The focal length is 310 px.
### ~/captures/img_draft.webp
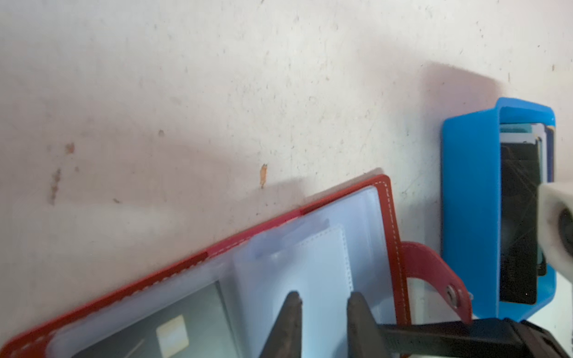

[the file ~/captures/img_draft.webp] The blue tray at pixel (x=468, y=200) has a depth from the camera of 18 cm.
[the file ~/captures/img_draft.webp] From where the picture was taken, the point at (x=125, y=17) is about 11 cm away.
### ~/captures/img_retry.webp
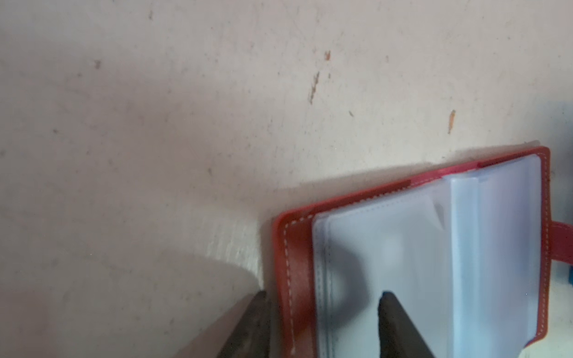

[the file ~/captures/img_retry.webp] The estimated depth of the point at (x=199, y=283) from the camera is 10 cm.
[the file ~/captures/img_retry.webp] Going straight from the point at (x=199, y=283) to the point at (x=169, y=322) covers 1 cm.
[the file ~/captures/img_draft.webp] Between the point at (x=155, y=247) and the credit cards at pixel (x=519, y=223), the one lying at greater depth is the credit cards at pixel (x=519, y=223).
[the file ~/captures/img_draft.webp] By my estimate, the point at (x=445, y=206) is 20 cm from the camera.
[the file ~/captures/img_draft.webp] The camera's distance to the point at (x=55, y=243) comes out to 11 cm.
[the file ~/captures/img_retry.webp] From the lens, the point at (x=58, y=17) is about 7 cm away.
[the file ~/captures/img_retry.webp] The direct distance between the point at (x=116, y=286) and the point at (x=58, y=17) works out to 6 cm.
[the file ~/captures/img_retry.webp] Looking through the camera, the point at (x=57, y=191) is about 8 cm away.
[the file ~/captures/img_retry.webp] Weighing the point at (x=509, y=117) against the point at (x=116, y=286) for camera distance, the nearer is the point at (x=116, y=286).
